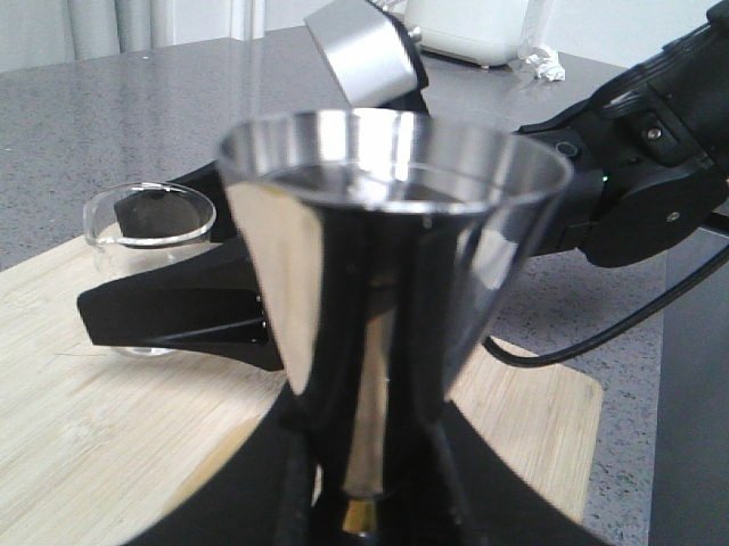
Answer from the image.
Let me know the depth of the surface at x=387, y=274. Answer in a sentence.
From the lens, the surface at x=387, y=274 is about 2.4in away.

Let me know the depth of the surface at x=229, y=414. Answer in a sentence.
From the lens, the surface at x=229, y=414 is about 8.7in away.

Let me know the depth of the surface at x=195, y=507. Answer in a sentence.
From the lens, the surface at x=195, y=507 is about 2.4in away.

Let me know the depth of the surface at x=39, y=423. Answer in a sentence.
From the lens, the surface at x=39, y=423 is about 8.1in away.

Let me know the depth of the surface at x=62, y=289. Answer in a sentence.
From the lens, the surface at x=62, y=289 is about 10.7in away.

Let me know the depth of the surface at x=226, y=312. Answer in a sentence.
From the lens, the surface at x=226, y=312 is about 8.3in away.

